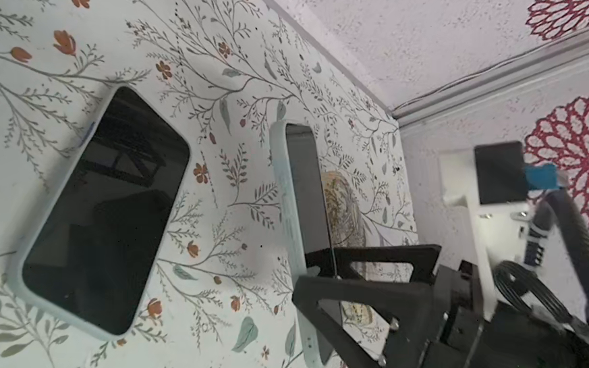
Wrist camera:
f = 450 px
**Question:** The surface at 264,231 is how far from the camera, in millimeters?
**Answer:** about 396 millimeters

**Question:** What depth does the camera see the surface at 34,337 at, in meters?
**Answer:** about 0.228 meters

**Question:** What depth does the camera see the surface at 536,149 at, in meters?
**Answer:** about 0.737 meters

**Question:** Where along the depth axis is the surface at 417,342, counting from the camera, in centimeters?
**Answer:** about 22.5 centimeters

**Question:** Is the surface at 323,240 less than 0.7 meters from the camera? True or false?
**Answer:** true

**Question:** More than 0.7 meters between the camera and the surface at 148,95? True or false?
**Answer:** false

